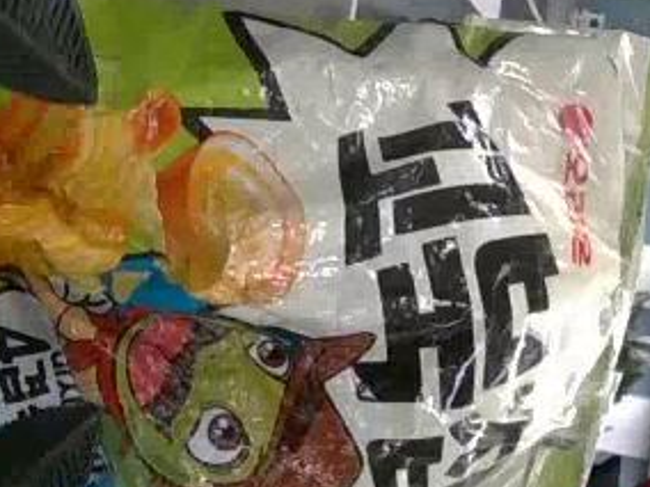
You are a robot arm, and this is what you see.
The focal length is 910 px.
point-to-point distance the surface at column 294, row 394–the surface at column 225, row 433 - 1.8 centimetres
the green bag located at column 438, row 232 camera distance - 21.7 centimetres
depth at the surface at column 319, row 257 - 21.1 centimetres
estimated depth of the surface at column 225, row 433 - 21.5 centimetres
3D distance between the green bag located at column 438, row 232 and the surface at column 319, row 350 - 4.0 centimetres
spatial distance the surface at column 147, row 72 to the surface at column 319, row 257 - 5.9 centimetres
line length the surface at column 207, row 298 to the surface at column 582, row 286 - 9.4 centimetres
